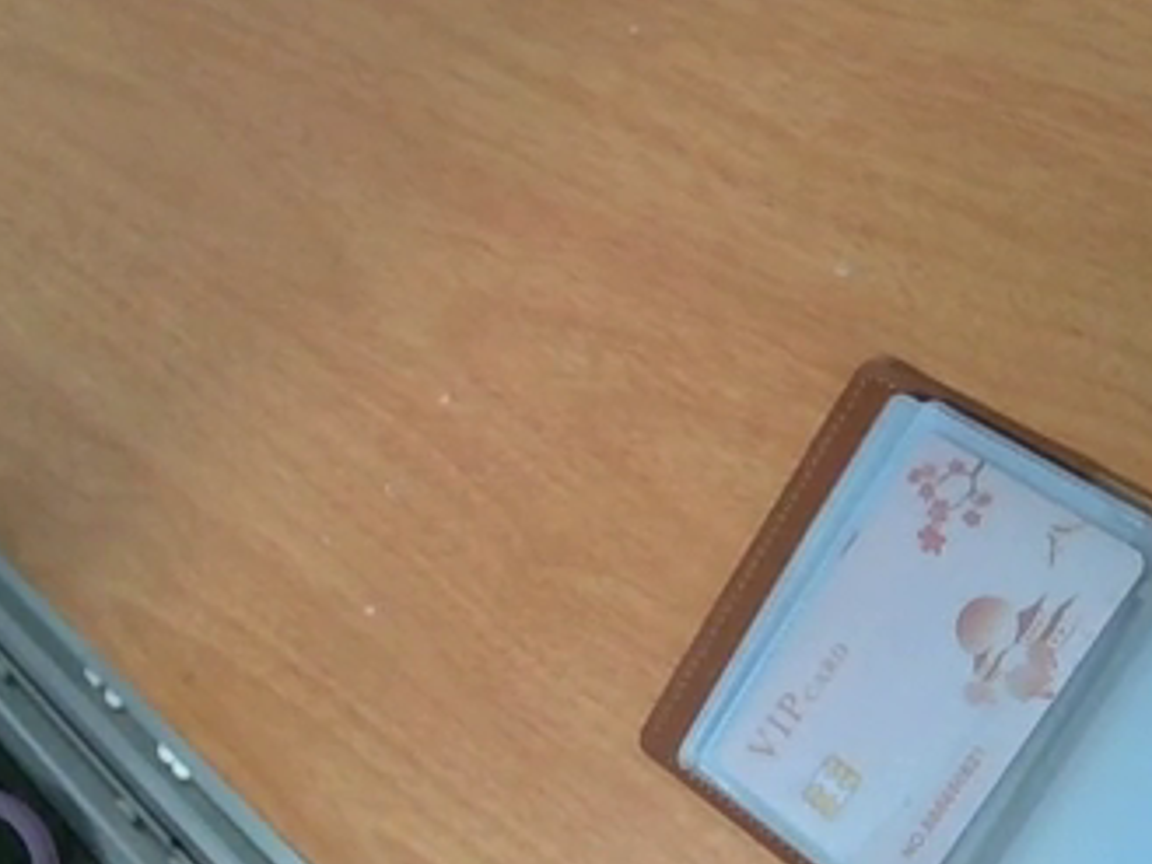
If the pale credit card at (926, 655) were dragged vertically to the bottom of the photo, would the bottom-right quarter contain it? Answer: yes
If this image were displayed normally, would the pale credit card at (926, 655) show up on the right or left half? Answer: right
